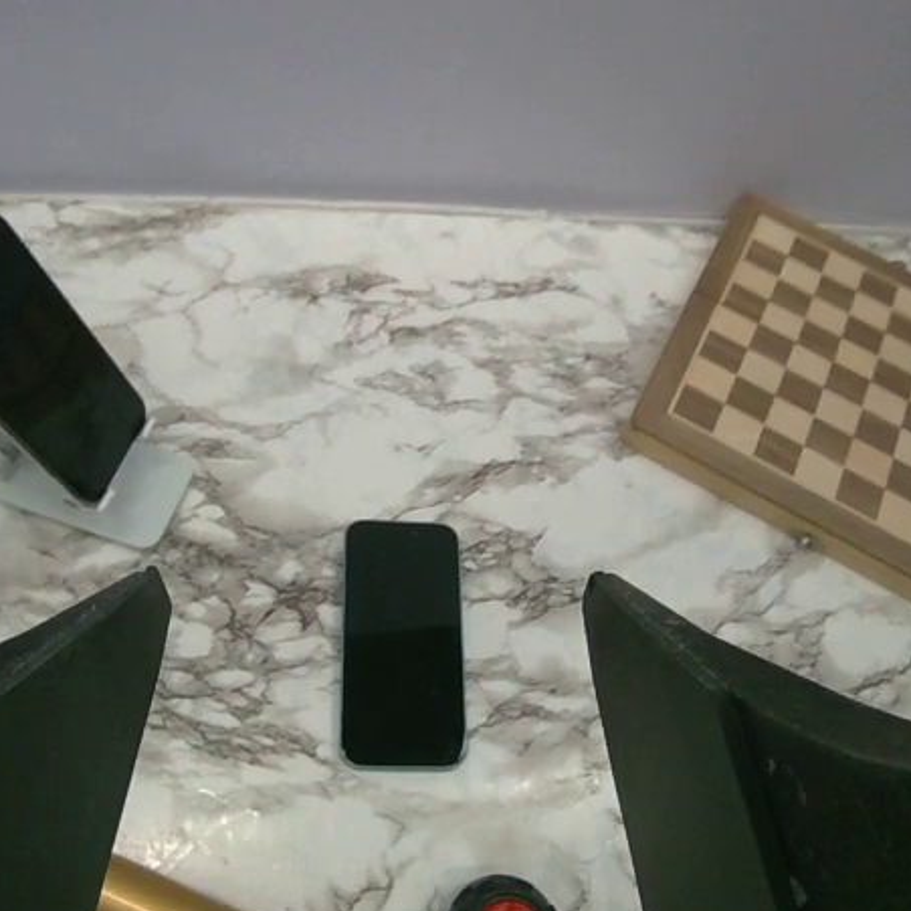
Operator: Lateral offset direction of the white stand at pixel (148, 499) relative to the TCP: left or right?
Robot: left
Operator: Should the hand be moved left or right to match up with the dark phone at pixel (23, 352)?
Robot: left
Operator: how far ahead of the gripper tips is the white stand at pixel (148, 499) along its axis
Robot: approx. 221 millimeters
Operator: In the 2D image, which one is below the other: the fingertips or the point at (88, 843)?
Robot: the point at (88, 843)
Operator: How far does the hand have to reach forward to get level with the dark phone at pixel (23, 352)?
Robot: approx. 211 millimeters
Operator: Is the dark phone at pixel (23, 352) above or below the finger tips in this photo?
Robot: above
